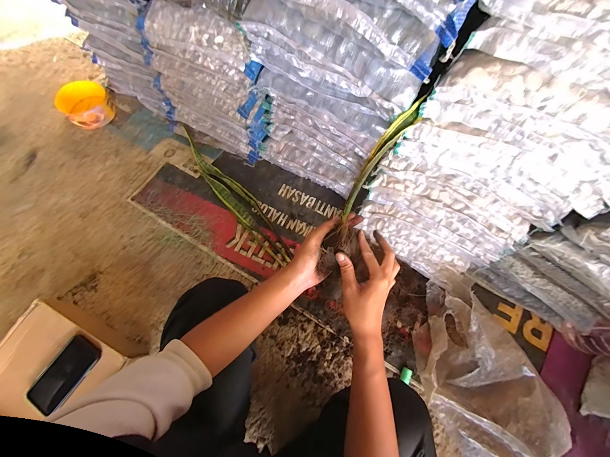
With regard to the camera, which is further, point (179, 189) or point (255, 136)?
point (179, 189)

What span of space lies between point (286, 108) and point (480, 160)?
0.456 metres

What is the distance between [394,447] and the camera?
32.8 centimetres

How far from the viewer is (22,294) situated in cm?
72.1

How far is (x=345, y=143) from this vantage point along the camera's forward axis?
0.701 metres

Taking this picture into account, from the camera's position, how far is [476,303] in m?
0.637

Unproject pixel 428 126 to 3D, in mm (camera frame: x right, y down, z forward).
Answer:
(215, -178, 473)

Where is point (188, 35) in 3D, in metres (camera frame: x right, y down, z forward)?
(-0.245, -0.407, 0.571)

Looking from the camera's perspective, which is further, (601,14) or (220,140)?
(220,140)

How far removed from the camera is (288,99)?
0.610 meters

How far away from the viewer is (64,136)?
2.915 ft

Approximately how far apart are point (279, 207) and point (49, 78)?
95.5 cm

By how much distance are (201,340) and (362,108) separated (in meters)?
0.501

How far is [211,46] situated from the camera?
0.572 m

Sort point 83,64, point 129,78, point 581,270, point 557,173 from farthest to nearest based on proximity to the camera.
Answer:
point 83,64, point 129,78, point 581,270, point 557,173

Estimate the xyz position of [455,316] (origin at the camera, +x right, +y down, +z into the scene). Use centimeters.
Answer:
(38.0, 22.1, 68.3)

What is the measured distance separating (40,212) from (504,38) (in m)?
1.146

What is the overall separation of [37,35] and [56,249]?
2.848ft

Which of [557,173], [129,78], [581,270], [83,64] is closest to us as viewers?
[557,173]

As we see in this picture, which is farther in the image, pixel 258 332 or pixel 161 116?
pixel 161 116

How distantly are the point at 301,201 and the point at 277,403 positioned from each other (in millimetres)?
555

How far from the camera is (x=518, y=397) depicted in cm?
60.1

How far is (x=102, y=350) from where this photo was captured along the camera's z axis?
1.906 ft
